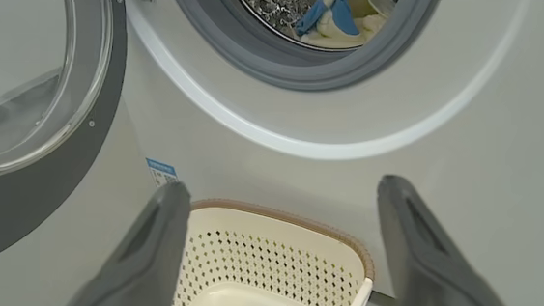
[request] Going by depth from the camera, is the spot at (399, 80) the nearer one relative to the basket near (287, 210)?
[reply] Yes.
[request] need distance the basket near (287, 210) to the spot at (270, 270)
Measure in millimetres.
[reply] 90
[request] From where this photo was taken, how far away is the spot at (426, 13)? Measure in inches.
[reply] 15
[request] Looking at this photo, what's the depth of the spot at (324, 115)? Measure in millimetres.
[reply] 523
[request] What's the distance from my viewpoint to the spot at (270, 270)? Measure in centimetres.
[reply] 64
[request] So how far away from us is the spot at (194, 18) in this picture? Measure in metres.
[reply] 0.54
